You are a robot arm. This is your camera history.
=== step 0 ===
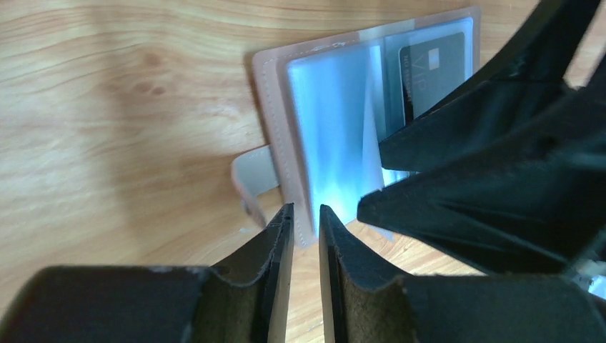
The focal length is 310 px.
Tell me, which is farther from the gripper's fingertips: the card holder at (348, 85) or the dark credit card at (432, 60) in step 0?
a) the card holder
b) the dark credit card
b
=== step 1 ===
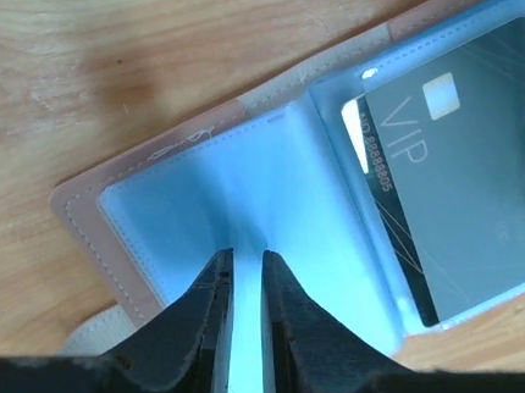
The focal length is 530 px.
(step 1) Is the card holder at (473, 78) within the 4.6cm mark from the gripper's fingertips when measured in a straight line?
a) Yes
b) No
b
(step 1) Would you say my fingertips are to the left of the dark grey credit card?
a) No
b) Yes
b
